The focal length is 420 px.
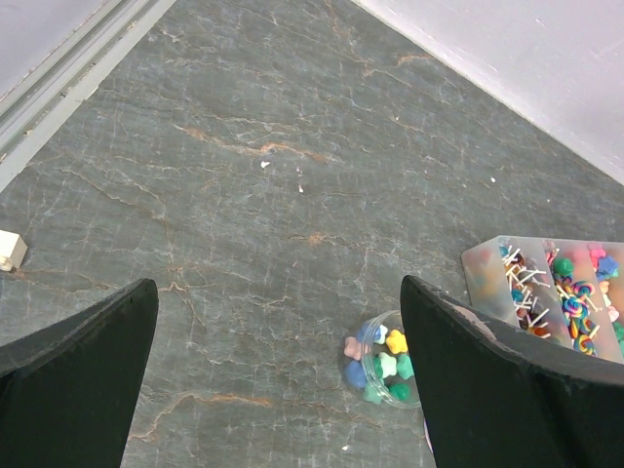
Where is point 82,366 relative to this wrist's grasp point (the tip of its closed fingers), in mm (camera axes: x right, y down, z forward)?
(-39, 10, -59)

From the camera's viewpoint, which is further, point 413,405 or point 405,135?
point 405,135

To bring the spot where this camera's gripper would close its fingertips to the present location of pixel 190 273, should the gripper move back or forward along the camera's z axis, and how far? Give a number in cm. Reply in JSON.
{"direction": "forward", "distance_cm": 23.0}

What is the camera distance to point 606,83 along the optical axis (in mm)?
616

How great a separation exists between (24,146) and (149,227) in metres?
0.13

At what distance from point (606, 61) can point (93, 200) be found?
0.67 meters

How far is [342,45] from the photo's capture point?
1.854 feet

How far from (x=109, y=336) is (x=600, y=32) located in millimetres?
690

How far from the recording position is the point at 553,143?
2.203 feet

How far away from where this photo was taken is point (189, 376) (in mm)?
349

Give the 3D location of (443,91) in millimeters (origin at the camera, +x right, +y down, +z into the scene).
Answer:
(185, -203, 612)

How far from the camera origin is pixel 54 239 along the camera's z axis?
342mm

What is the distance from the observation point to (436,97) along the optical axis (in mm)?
602

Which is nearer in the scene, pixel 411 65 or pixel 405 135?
pixel 405 135

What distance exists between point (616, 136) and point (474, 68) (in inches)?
9.69

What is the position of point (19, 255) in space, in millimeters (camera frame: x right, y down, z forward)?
(-232, 17, 317)

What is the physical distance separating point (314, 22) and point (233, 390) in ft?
1.53

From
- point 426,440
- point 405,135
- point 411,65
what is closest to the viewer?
point 426,440

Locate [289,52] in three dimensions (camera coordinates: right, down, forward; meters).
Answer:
(-0.029, -0.226, 0.523)

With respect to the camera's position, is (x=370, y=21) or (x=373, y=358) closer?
(x=373, y=358)

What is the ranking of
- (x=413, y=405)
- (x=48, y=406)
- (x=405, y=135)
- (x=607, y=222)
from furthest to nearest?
1. (x=607, y=222)
2. (x=405, y=135)
3. (x=413, y=405)
4. (x=48, y=406)

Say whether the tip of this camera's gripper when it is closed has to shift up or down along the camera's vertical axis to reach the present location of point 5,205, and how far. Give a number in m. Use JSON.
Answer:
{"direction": "up", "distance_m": 0.043}

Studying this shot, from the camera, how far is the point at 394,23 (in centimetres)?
62.3

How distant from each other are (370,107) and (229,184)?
22.7 centimetres

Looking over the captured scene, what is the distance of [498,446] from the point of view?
0.09 metres

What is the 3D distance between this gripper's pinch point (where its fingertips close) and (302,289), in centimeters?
27.2

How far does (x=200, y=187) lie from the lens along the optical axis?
0.41 meters
